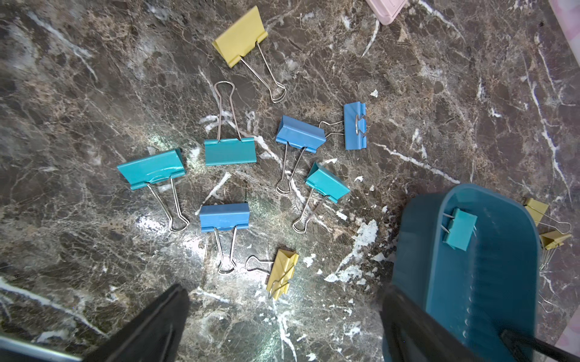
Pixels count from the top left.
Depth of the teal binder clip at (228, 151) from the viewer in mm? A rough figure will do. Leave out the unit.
207
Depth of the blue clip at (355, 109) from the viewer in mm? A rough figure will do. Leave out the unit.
233
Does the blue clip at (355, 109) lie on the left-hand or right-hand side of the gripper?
right
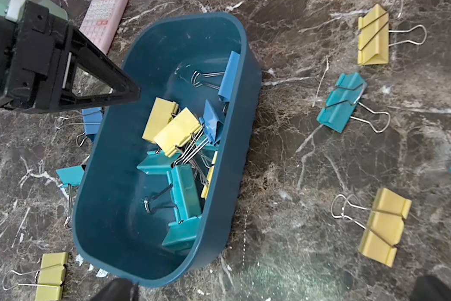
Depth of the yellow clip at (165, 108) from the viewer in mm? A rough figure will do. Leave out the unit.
354
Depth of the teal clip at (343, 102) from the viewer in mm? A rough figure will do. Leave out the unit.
263
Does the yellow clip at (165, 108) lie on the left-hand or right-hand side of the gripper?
left
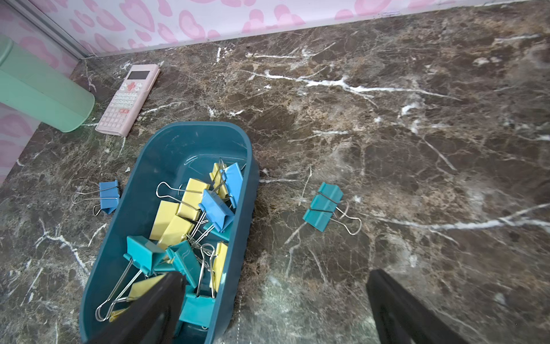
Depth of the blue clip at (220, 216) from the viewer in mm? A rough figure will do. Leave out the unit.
232
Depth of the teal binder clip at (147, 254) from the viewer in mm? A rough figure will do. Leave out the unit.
225
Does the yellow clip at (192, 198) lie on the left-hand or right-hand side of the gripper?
left
